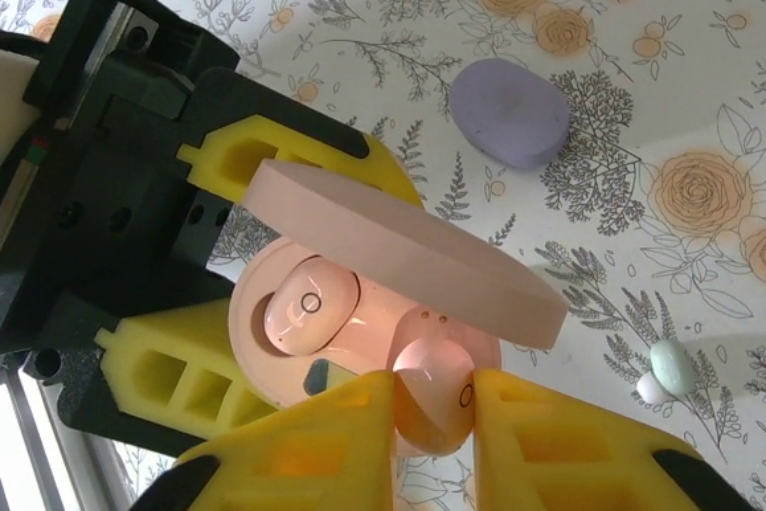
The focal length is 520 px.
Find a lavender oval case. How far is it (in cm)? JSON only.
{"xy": [510, 114], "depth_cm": 23.6}
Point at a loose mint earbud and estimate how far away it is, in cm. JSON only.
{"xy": [674, 368], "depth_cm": 20.3}
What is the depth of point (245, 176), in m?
0.115
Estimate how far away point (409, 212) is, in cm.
8.9
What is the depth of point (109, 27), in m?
0.117
